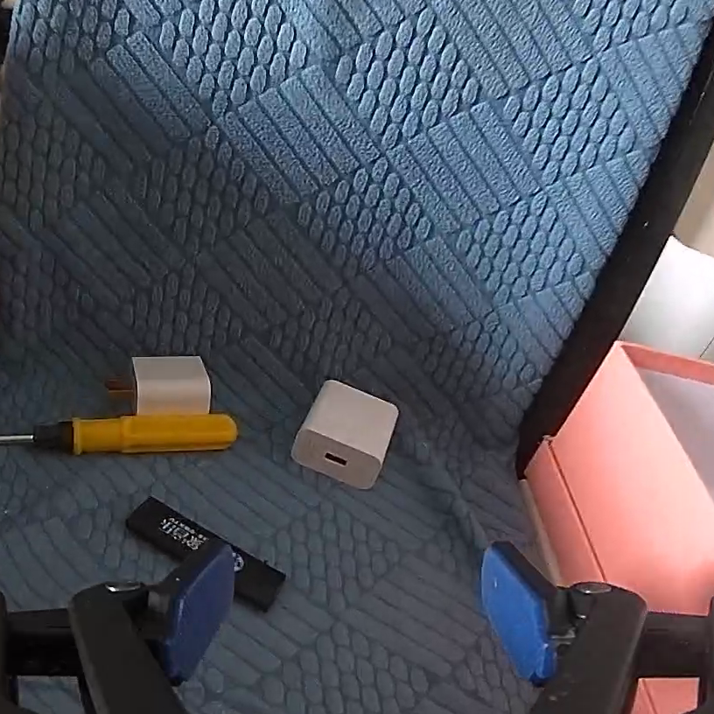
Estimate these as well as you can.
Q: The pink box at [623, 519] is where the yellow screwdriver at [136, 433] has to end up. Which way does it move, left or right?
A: Right
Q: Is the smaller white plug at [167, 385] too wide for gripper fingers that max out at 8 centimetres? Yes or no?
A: No
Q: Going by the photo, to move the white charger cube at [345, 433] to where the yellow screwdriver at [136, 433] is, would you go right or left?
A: Left
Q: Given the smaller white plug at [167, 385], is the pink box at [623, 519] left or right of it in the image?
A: Right
